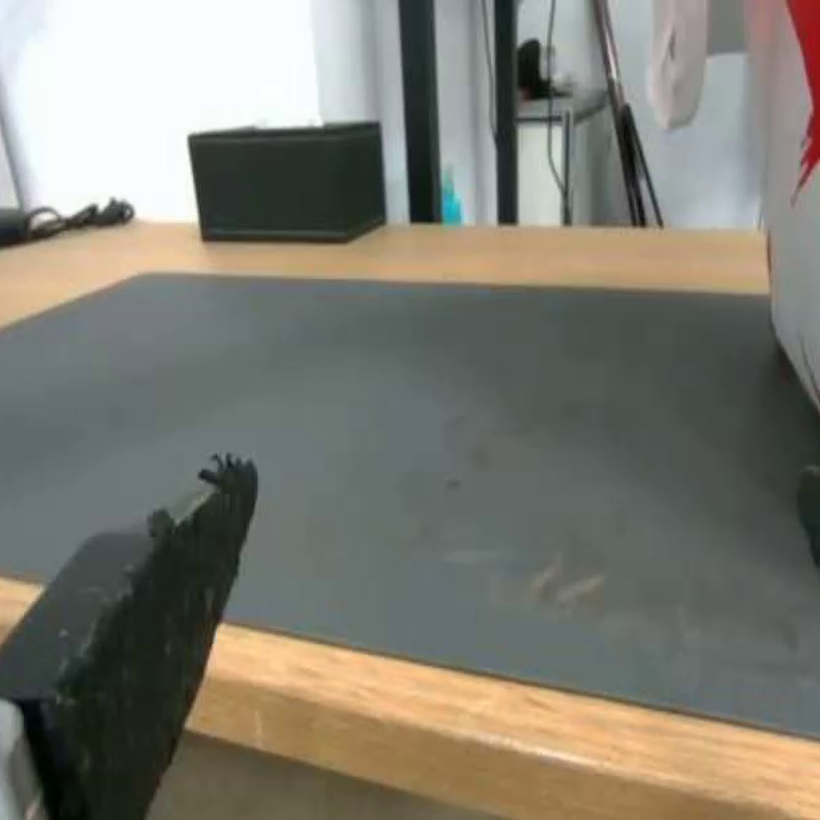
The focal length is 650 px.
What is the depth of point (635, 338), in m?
0.455
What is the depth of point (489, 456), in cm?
33.5
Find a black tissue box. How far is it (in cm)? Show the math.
Pixel: (267, 183)
Edges: (194, 189), (383, 180)
Span in the image = sqrt((383 - 194)**2 + (189 - 180)**2) = 189 px
Real span ~ 23.1 cm
Depth = focal length * real span / span in the image = 650 * 23.1 / 189 = 79.4 cm
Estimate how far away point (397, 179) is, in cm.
108.0
